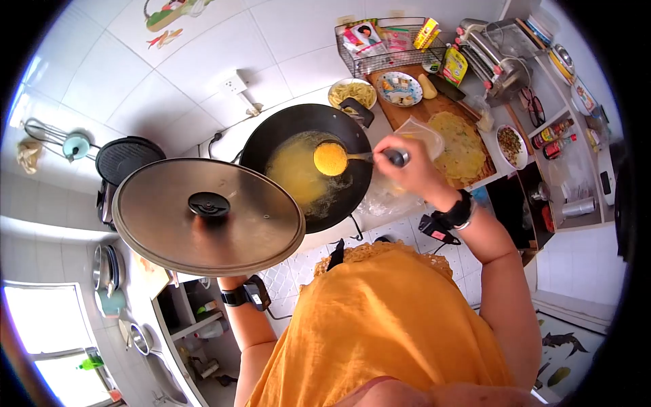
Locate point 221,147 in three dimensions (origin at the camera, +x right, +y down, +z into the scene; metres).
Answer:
(-0.394, -0.263, 0.798)

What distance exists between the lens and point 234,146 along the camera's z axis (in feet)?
2.54

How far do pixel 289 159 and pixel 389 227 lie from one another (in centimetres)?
97.0

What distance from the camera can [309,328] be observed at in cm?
24.9

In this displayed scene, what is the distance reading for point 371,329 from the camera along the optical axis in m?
0.22

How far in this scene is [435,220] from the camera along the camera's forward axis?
29.8 cm

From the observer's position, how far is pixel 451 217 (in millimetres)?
293

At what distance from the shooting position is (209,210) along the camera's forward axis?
0.33 metres

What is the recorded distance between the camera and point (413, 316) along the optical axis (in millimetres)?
197

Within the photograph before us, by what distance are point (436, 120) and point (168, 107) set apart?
0.99 meters

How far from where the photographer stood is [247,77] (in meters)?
0.59

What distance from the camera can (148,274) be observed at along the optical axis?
794 millimetres

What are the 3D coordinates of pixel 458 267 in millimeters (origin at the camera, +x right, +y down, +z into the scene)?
(1020, 412, 1165)

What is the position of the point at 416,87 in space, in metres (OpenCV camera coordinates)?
(0.402, -0.477, 0.639)

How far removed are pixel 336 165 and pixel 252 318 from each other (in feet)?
1.30

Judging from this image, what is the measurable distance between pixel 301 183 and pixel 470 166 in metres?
0.60
